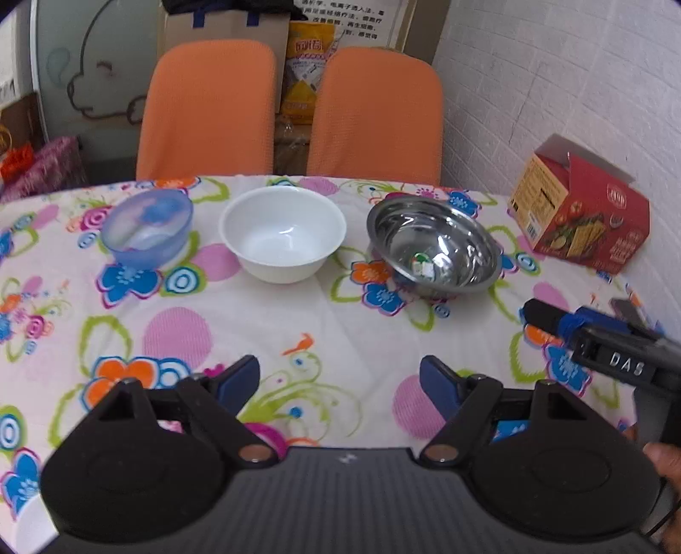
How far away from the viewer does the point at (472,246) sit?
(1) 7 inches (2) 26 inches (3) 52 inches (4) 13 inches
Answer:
(4)
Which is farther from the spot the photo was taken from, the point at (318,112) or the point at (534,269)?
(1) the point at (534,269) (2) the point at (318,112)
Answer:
(2)
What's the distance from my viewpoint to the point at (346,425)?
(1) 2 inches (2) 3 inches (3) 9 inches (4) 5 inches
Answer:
(3)
